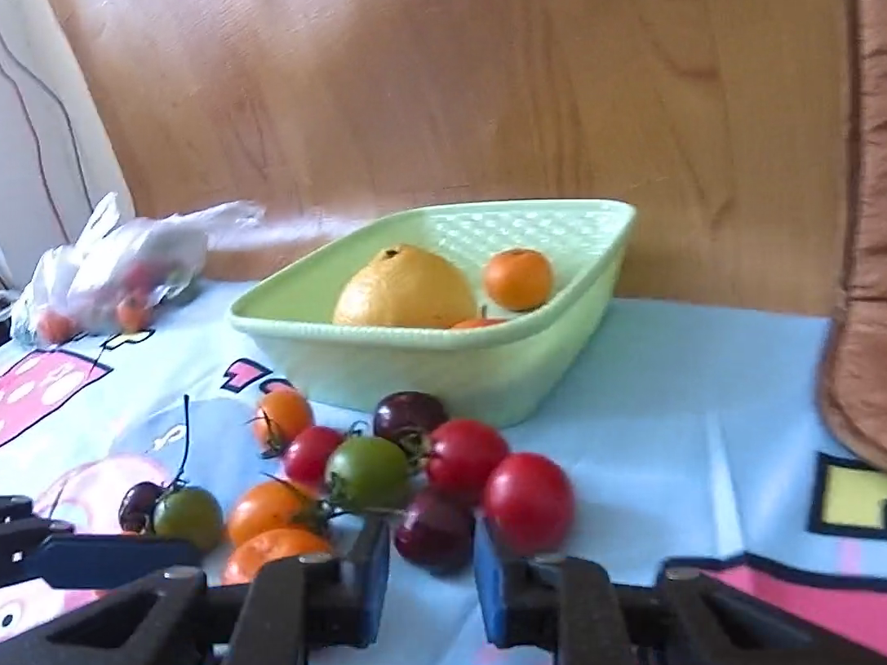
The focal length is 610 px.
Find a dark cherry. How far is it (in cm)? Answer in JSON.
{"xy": [434, 533], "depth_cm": 17.4}
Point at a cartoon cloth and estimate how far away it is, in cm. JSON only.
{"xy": [728, 436], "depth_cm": 19.6}
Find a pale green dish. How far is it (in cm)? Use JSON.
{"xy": [525, 371], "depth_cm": 21.8}
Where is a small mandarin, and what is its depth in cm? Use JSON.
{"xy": [518, 278], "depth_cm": 30.6}
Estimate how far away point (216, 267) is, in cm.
51.0
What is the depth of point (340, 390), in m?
0.261
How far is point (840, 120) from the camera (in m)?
0.223
